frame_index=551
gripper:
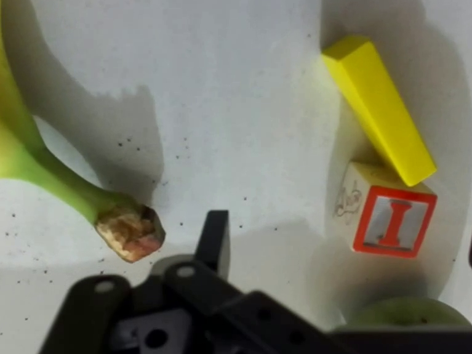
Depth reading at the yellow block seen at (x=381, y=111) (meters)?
0.169 metres
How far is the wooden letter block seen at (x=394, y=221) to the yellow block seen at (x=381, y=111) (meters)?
0.047 metres
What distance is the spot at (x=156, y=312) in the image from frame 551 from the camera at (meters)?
0.113 metres
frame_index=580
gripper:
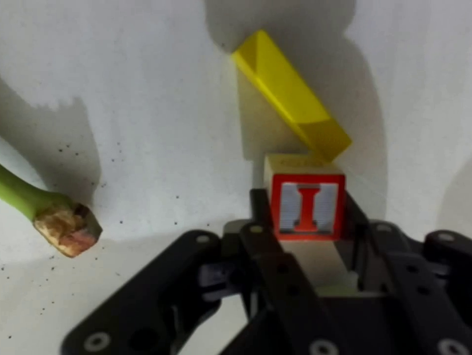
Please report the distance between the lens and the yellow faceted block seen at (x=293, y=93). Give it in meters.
0.147 metres
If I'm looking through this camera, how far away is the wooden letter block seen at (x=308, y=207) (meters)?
0.152 metres
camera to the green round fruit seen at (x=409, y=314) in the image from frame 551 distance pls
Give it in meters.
0.198 metres
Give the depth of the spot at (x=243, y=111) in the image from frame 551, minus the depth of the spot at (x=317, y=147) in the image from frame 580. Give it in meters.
0.035 metres
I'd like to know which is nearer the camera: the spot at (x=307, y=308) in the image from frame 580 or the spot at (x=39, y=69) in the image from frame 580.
the spot at (x=307, y=308) in the image from frame 580
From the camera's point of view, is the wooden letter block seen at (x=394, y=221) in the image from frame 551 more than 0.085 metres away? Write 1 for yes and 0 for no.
1
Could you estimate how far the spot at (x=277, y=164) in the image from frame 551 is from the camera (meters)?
0.201 metres
